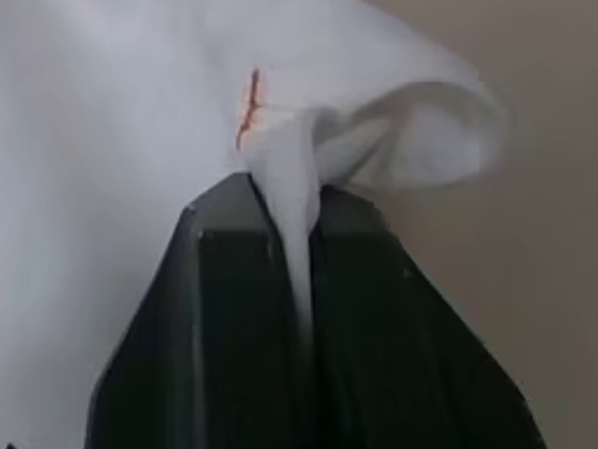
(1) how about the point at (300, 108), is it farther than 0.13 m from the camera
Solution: No.
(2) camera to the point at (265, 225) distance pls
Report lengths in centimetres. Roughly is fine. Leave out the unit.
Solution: 8
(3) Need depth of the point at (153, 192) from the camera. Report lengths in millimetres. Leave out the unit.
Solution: 102
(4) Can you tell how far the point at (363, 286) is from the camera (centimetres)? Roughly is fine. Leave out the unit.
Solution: 7
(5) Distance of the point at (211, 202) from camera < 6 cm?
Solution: No.
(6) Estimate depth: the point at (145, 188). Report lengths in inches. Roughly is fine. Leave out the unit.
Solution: 4
